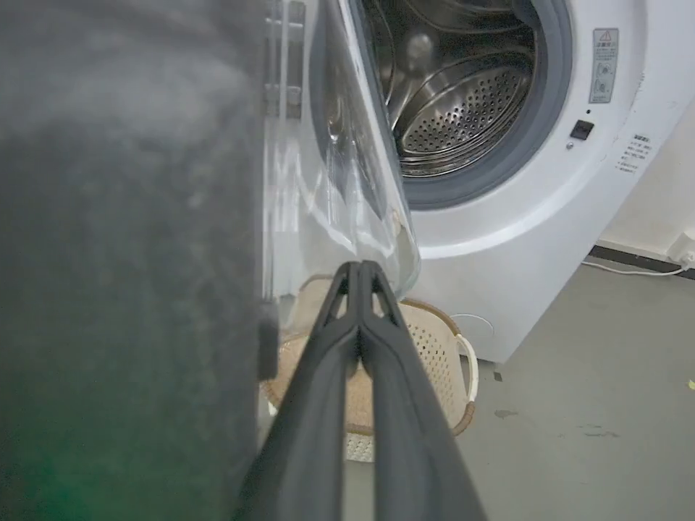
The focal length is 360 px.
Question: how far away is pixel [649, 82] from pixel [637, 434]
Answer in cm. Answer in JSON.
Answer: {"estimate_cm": 65.3}

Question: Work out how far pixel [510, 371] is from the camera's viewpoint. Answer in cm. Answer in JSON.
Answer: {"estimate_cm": 72.4}

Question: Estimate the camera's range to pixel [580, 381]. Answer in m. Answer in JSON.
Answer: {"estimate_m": 0.725}

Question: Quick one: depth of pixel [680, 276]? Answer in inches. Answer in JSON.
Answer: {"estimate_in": 43.0}

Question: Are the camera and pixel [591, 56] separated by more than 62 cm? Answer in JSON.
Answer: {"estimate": false}

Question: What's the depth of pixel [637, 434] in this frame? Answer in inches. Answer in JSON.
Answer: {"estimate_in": 25.4}

